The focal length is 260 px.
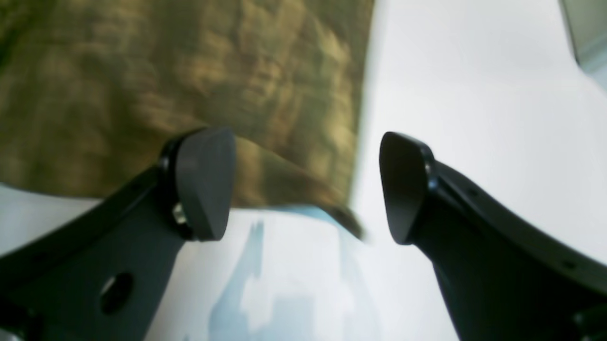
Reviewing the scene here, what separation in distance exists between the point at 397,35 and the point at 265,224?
0.788ft

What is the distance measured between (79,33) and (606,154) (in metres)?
0.524

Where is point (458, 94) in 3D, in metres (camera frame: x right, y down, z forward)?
(0.159, -0.079, 0.266)

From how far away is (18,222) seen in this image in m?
0.224

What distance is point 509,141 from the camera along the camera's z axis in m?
0.257

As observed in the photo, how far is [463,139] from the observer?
0.257 meters

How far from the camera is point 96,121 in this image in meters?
0.224

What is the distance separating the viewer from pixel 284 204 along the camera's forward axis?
23.9 centimetres

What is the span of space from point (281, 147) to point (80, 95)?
18.0 centimetres

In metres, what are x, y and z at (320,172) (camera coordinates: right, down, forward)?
(0.015, 0.001, 0.242)

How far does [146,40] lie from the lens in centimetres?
24.4

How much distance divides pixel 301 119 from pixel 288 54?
0.071 m

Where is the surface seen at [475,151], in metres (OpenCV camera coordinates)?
(0.168, -0.019, 0.254)

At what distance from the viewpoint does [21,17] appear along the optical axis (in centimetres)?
22.7

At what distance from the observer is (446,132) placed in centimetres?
25.8

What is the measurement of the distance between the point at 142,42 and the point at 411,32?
27.2cm

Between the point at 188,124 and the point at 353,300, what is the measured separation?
21.6 cm

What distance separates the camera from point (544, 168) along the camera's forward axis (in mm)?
253
